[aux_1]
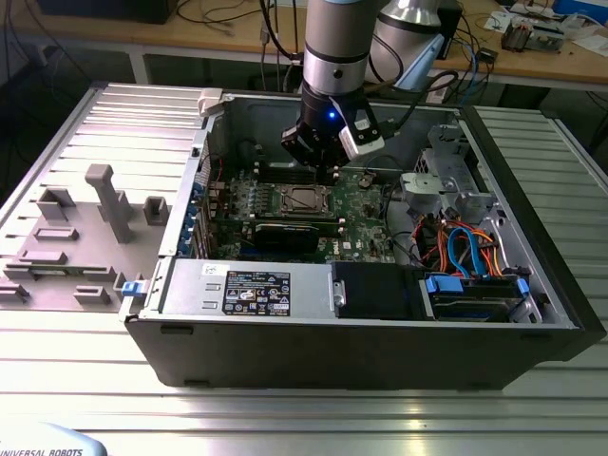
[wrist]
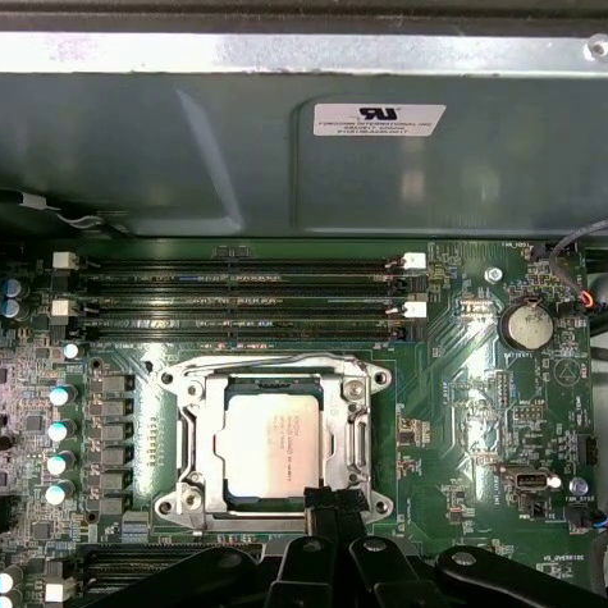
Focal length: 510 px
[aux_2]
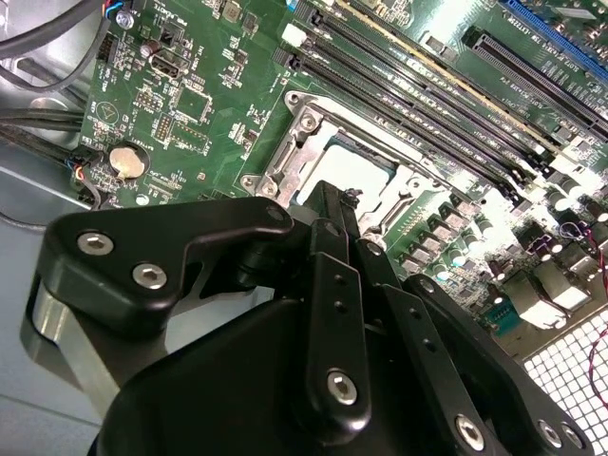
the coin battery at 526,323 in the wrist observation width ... 2 cm
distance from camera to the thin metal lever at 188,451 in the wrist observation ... 22 cm
